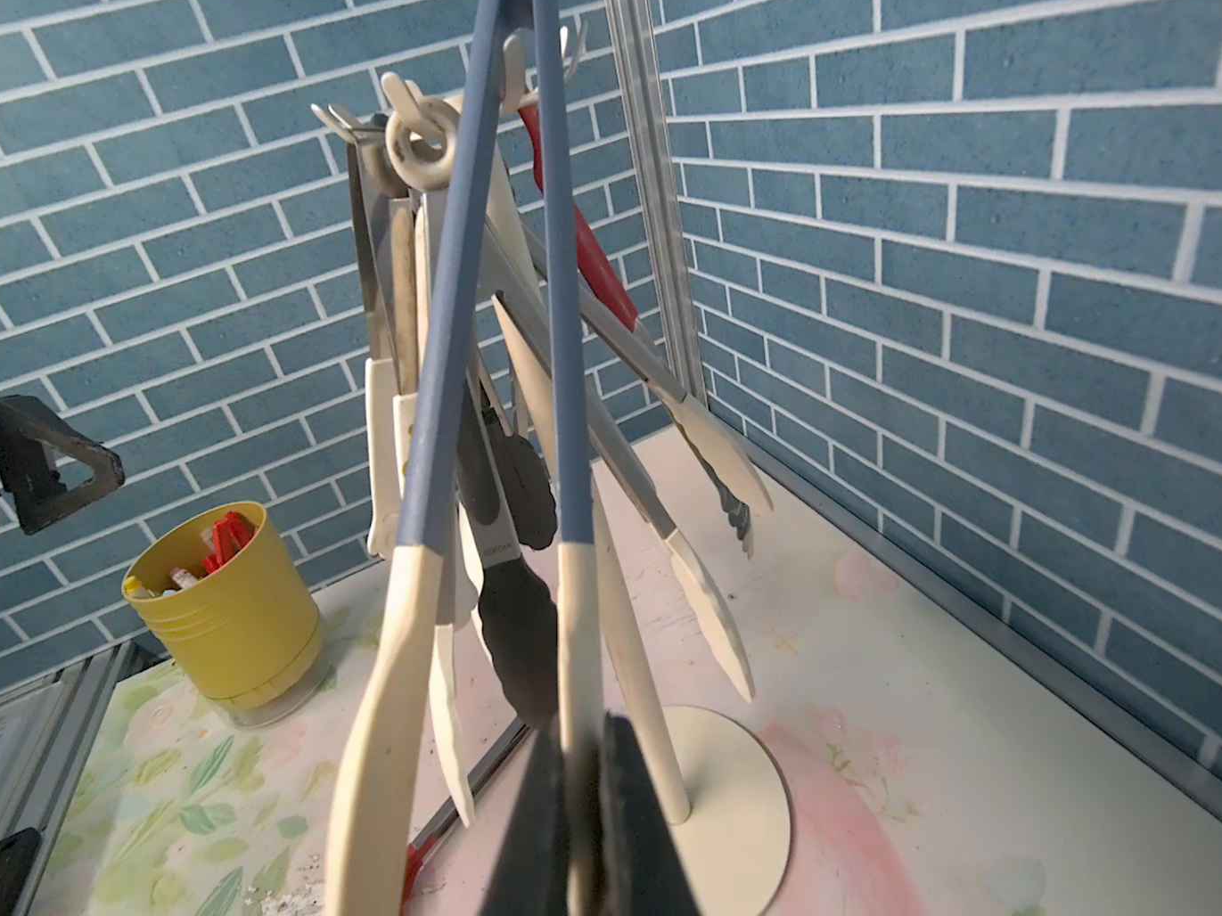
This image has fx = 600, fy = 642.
The true length of the yellow cup, not its pixel size, is 7in.
The yellow cup lies at roughly 20in from the camera.
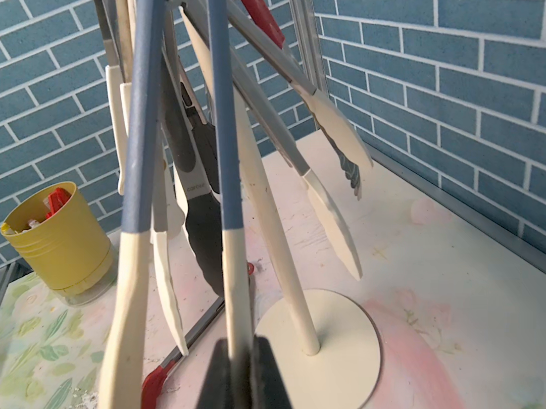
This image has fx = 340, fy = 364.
The yellow cup lies at roughly 20in from the camera.
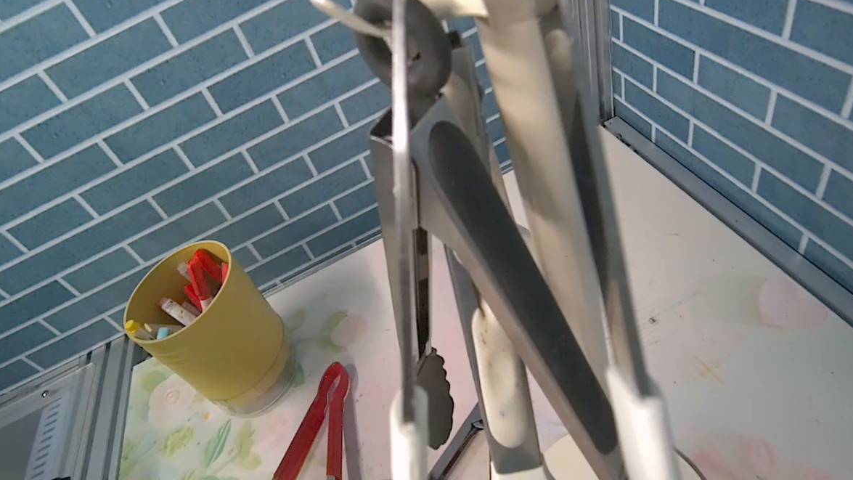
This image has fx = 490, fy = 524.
The yellow cup lies at roughly 19in from the camera.
